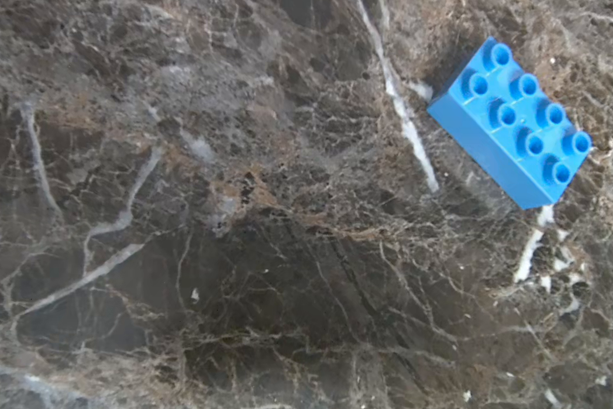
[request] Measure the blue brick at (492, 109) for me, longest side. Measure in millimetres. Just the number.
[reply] 63
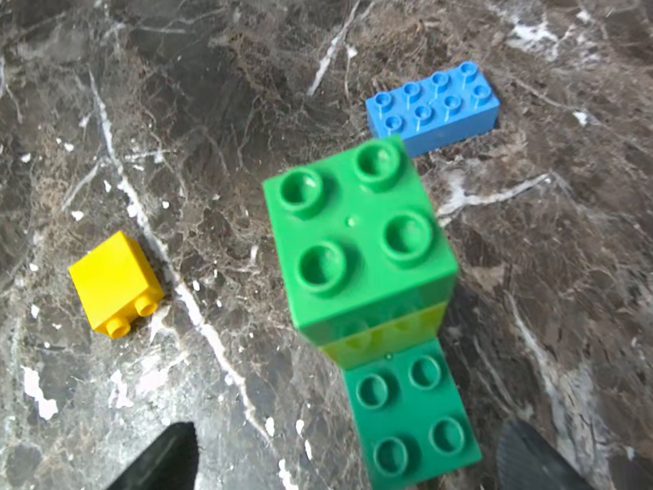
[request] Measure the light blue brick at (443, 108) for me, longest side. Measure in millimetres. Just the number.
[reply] 65
